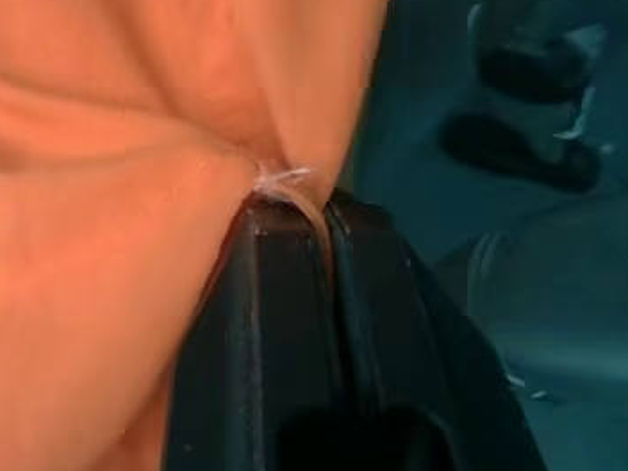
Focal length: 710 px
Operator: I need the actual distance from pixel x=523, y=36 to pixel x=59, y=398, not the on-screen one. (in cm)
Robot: 53.6
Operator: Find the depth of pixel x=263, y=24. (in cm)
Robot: 9.8
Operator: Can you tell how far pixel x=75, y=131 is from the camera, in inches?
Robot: 4.1
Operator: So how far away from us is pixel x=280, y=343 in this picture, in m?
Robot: 0.067
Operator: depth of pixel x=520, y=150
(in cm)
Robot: 90.4
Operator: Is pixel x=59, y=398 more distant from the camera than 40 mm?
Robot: Yes
